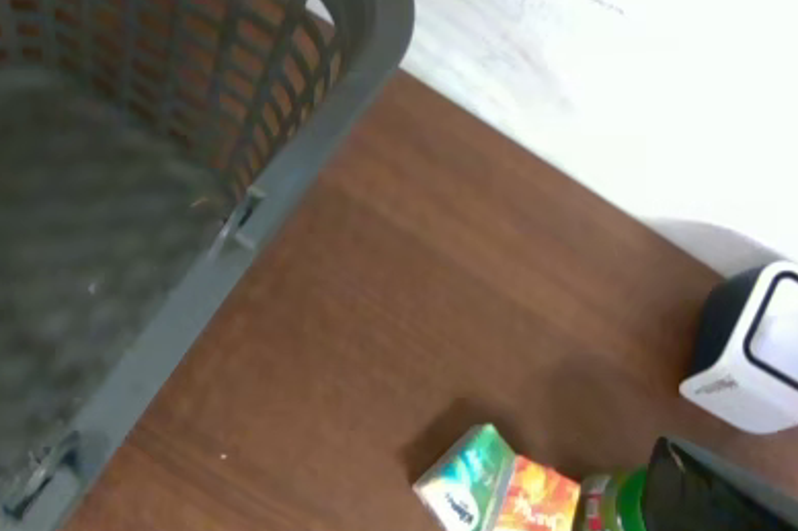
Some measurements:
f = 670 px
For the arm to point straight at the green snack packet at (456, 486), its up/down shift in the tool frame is 29.2 centimeters down.
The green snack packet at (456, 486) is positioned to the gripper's right.
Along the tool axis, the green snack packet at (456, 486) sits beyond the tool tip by 27.9 centimeters.
